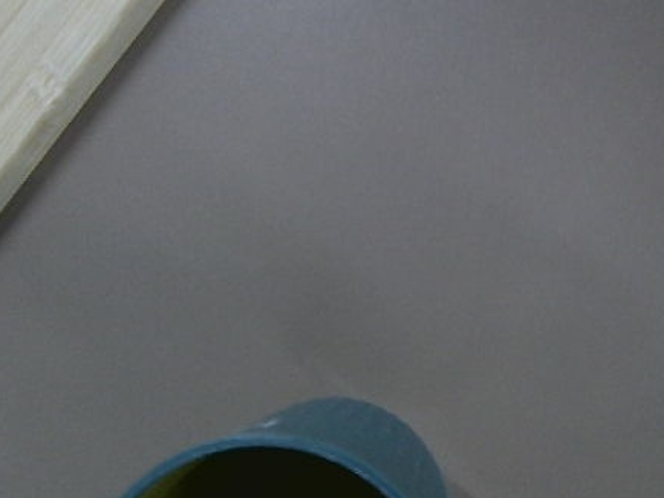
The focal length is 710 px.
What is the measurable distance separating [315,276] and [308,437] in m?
0.116

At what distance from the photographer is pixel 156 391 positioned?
0.310 m

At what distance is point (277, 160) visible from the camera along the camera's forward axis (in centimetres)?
30.1

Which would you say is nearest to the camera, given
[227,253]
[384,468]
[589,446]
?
[384,468]

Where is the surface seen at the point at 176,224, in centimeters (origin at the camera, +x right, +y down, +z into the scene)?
(-6.6, -1.1, 31.1)

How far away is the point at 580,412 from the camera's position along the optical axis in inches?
10.61

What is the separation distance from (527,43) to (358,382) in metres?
0.153

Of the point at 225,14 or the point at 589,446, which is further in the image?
the point at 225,14

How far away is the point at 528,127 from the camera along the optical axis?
278 mm

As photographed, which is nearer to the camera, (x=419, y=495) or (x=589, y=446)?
(x=419, y=495)

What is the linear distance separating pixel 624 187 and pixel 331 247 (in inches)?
4.72

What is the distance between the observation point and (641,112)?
0.268 meters

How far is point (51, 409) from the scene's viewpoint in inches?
12.64

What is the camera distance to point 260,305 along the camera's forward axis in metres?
0.301

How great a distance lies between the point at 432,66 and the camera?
0.287 m

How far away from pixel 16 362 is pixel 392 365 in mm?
168

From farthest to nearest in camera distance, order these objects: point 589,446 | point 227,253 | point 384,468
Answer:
point 227,253 → point 589,446 → point 384,468

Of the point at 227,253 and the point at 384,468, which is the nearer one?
the point at 384,468

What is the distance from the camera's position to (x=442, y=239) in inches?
11.18

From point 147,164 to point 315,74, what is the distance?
0.084m

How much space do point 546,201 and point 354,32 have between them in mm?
107

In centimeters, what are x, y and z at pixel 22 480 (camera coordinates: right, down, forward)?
(-13.5, 10.1, 32.3)

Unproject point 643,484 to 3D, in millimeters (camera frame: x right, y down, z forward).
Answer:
(118, 90, 263)
